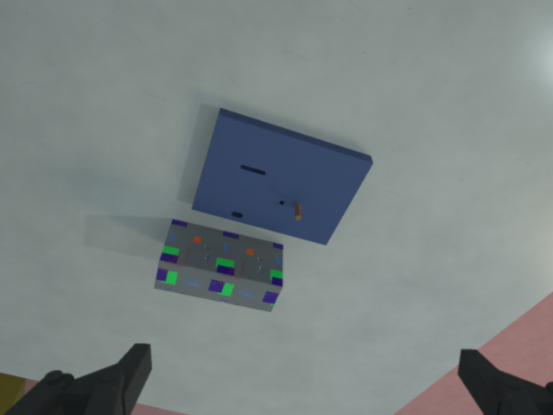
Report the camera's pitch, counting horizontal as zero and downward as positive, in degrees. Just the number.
52
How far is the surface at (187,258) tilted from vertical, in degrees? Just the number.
0
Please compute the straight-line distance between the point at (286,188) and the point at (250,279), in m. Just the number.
0.09
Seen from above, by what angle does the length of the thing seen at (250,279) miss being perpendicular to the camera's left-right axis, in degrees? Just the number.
74
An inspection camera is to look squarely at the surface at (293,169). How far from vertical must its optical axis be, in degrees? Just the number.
0
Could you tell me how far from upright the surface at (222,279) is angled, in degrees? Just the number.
89
